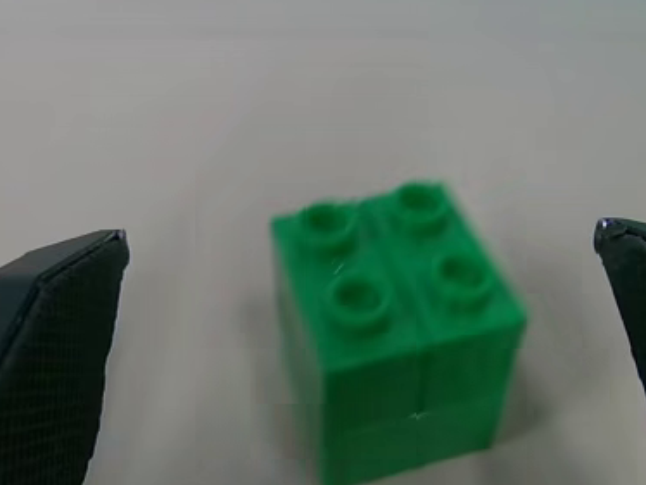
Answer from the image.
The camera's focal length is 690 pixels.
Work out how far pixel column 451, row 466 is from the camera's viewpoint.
0.122 meters
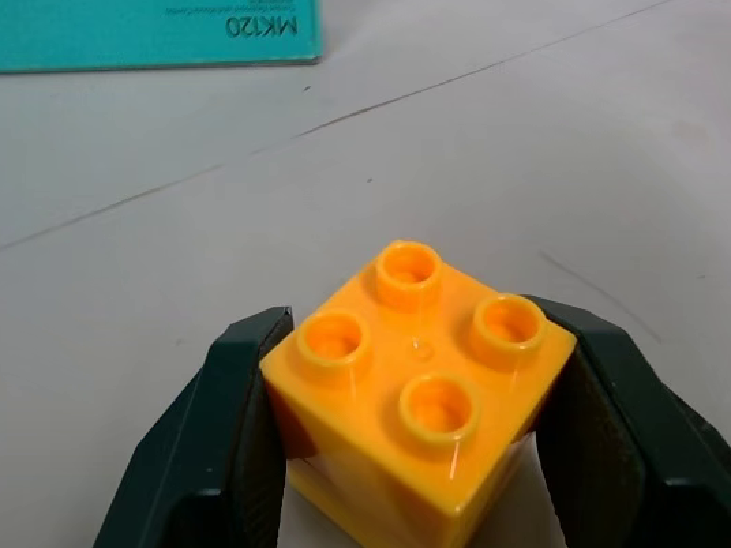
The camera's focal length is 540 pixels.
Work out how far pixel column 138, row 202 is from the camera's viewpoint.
0.155 meters
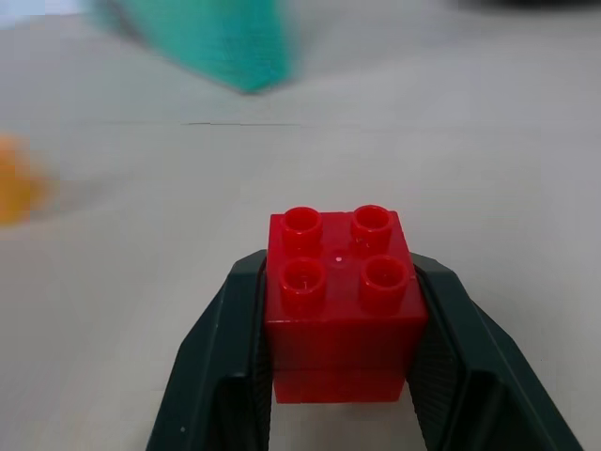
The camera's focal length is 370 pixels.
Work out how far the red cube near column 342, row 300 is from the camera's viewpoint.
0.069 meters
